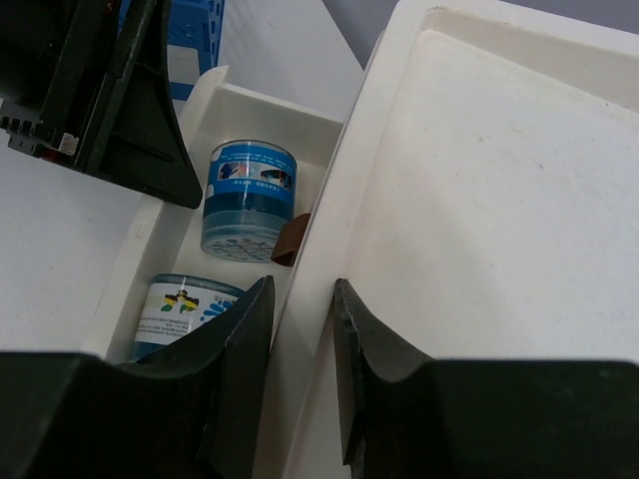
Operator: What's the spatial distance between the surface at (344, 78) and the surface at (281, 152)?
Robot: ~240 mm
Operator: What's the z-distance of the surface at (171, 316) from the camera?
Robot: ~222 mm
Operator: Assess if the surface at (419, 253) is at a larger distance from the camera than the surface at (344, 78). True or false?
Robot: false
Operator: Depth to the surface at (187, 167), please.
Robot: ~238 mm
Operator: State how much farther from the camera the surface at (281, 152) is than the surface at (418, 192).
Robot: ~93 mm
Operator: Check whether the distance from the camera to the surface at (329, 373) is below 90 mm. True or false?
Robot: false
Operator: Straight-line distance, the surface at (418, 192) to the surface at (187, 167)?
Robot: ~141 mm
